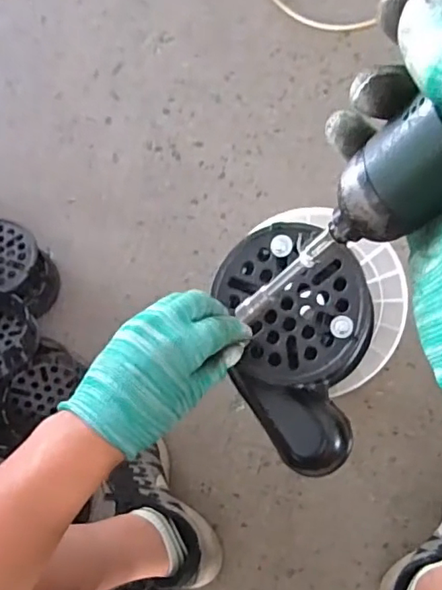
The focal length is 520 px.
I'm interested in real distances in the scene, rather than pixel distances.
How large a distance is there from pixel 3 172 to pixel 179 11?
14.44 inches

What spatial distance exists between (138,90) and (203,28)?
13.2cm

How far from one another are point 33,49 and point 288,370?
739 mm

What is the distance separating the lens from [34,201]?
91.8 centimetres

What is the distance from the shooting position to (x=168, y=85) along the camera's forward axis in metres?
0.88

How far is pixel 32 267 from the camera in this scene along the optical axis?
2.689 feet

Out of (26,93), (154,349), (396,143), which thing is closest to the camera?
(396,143)

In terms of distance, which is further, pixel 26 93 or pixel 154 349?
pixel 26 93

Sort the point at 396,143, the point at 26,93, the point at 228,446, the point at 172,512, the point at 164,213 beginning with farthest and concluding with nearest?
the point at 26,93 → the point at 164,213 → the point at 228,446 → the point at 172,512 → the point at 396,143

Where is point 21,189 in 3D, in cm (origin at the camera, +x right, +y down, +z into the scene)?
(-31.2, -15.2, 92.9)

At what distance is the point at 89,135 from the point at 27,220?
0.540ft

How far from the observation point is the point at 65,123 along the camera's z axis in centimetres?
91.8

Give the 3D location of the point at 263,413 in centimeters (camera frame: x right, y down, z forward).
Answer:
(4.1, 11.6, 48.8)

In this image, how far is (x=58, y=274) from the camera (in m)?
0.86

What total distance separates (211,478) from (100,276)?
1.158 feet

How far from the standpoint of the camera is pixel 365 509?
2.191 feet

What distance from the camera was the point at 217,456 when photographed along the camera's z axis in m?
0.74

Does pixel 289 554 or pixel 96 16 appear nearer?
pixel 289 554

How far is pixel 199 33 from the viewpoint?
0.89 metres

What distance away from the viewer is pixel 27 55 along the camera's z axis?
94.8 centimetres

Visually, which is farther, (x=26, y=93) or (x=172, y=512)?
(x=26, y=93)

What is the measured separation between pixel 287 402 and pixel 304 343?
70mm

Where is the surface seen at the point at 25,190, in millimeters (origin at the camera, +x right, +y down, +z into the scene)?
(-305, -149, 926)
